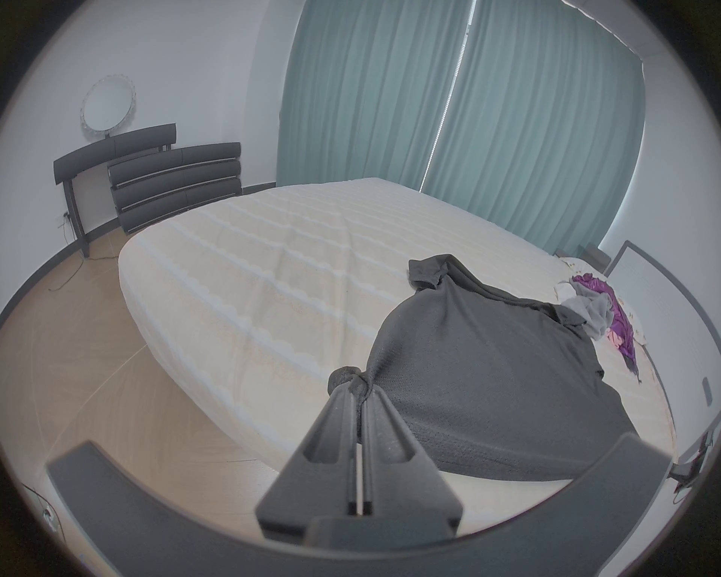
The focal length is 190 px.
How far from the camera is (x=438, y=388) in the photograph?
0.167 metres

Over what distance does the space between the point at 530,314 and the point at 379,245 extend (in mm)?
355

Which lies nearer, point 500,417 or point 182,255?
point 500,417

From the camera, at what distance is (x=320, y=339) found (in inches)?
8.25

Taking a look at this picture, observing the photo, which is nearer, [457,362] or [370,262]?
[457,362]

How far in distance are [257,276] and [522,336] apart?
42.6 centimetres

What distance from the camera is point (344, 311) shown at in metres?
0.247

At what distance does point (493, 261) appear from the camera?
522 millimetres

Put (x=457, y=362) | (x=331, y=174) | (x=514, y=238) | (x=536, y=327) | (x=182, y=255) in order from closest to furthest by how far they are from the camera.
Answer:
(x=457, y=362) → (x=182, y=255) → (x=536, y=327) → (x=514, y=238) → (x=331, y=174)

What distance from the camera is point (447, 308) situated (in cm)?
27.5

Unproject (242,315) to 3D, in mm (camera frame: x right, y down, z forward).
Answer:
(-139, 32, 207)

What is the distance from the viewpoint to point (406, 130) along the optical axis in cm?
128.2

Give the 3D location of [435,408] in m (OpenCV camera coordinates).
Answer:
(0.067, 0.106, 0.150)

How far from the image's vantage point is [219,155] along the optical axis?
1305 mm

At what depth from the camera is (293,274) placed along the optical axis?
0.924ft

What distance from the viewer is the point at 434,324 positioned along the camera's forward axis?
239 millimetres

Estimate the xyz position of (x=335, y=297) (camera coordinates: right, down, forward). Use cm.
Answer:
(-3.3, 1.2, 26.3)

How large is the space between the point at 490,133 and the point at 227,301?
182.1 centimetres

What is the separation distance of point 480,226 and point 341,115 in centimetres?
156.6

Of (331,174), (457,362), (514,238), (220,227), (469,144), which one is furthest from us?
(331,174)

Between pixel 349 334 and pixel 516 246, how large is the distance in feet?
3.308

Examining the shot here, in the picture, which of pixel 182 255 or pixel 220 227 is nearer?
pixel 182 255

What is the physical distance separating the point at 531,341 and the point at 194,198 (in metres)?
2.191
